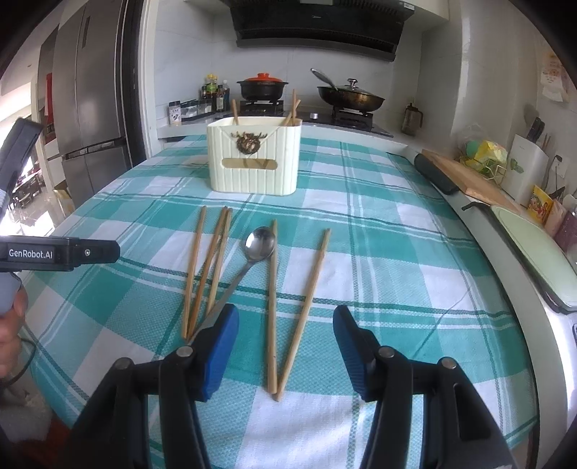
How far would I have to move to get from the surface at (330, 308) to the surface at (420, 309) in a straight line, in centimeters? Number only.
=> 10.9
30 cm: is the surface at (449, 341) farther than that from the camera?
=> no
Can you tell how much farther the camera is from the surface at (324, 112) than from the surface at (459, 355), in centimeters? Number only.
=> 95.8
What's the depth of the surface at (420, 309) in this frame, in centimeters? Number only.
=> 21.1
How much farther away does the surface at (415, 200) sit than the surface at (330, 308), in centimeters? Number only.
=> 20.7
How far into the scene is the surface at (329, 303), counting from the camera, in centimeters? Number only.
=> 21.8
how far apart the surface at (459, 355) and the surface at (415, 200)
In centimeters, please. Number only.
=> 35.6
